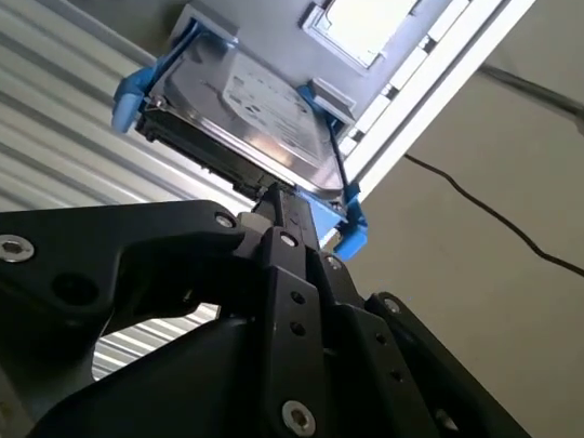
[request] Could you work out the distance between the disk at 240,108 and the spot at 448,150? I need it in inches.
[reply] 45.2 inches
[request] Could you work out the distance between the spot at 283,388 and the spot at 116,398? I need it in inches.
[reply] 1.0 inches
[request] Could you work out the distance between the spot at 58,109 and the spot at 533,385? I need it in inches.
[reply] 85.1 inches
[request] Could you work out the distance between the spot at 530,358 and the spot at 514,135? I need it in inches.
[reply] 41.3 inches
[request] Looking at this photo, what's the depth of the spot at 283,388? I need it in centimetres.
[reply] 6.8 centimetres
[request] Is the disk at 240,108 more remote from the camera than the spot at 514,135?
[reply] No
